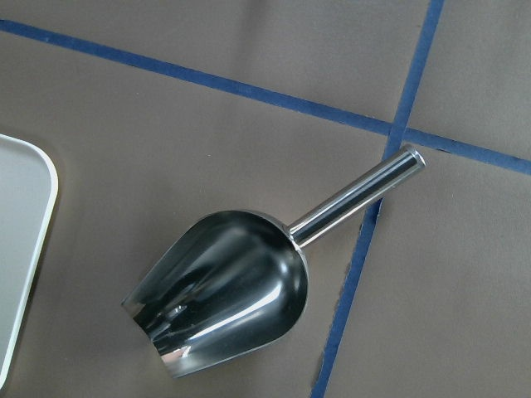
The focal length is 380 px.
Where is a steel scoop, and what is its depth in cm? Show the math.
Pixel: (226, 292)
Endpoints: (151, 340), (418, 153)
Span in pixels = √((418 − 151)² + (340 − 153)²) = 326 px
Actual span ≈ 23.6 cm
Distance = focal length × actual span ÷ span in pixels = 380 × 23.6 ÷ 326 = 27.5 cm
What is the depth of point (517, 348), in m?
0.285
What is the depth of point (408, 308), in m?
0.290
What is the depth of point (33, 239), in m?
0.308
